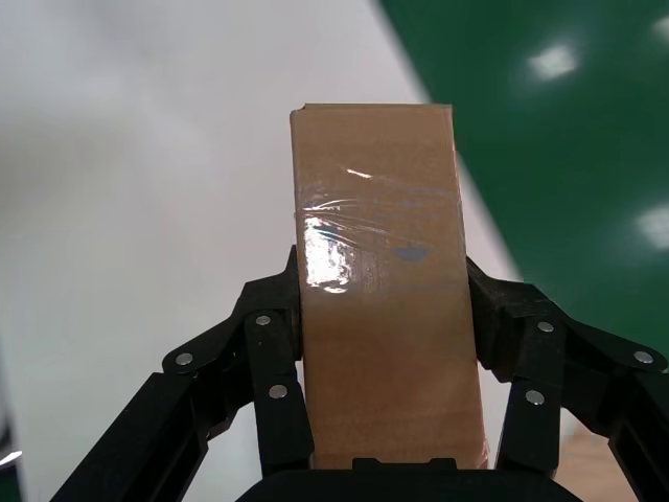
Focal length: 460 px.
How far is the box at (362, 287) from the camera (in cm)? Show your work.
True size ~ 5.2 cm
Opposite edges: (301, 292), (466, 281)
Size in the image = sqrt((466 - 301)**2 + (292 - 281)**2) = 165 px
Depth = focal length * true size / size in the image = 460 * 5.2 / 165 = 14.5 cm
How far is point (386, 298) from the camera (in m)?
0.140
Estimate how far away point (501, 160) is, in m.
0.784
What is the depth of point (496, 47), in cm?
79.6
